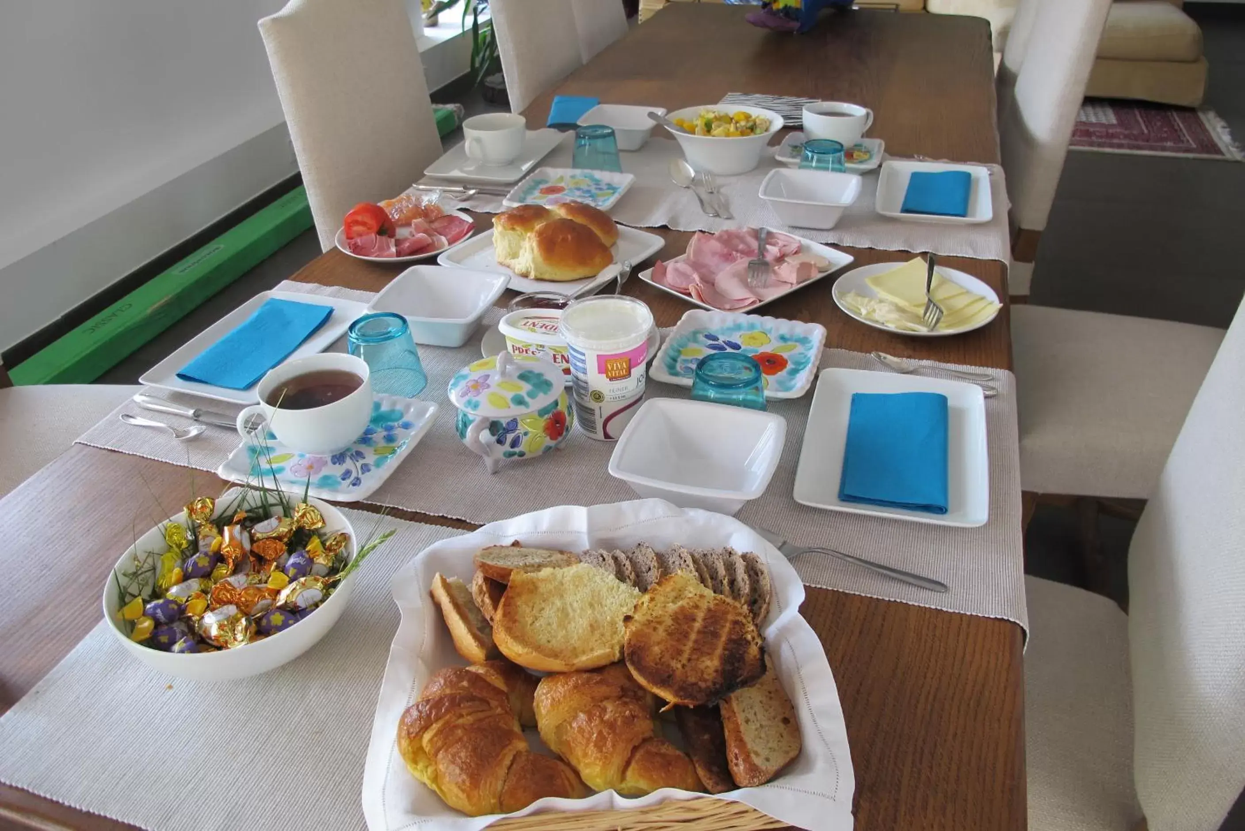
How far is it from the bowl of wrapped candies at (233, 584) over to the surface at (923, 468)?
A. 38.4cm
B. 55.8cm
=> B
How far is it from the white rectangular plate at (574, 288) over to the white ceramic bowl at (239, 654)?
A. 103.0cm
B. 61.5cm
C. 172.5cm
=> B
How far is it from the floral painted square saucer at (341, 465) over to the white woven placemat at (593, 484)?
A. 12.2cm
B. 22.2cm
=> B
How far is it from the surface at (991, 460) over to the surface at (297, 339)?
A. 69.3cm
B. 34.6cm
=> A
